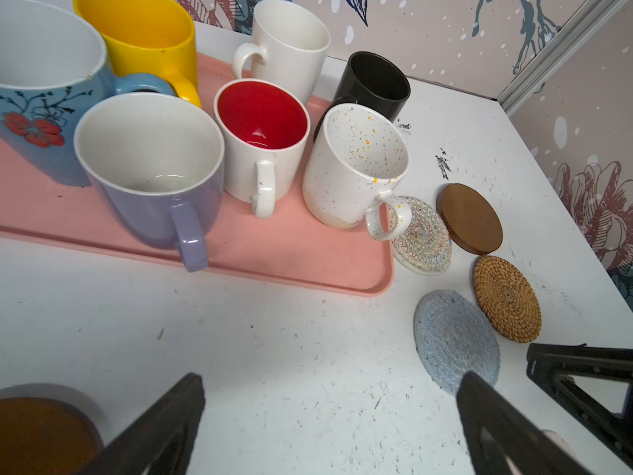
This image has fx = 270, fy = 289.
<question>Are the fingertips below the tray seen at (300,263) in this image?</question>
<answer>yes</answer>
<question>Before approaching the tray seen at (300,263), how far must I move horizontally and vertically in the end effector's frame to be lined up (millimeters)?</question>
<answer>26 millimeters to the left / 61 millimeters down</answer>
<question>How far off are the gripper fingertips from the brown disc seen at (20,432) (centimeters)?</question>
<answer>20 centimeters</answer>
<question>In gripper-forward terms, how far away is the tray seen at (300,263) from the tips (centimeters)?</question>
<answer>17 centimeters</answer>
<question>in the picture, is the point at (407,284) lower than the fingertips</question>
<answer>no</answer>
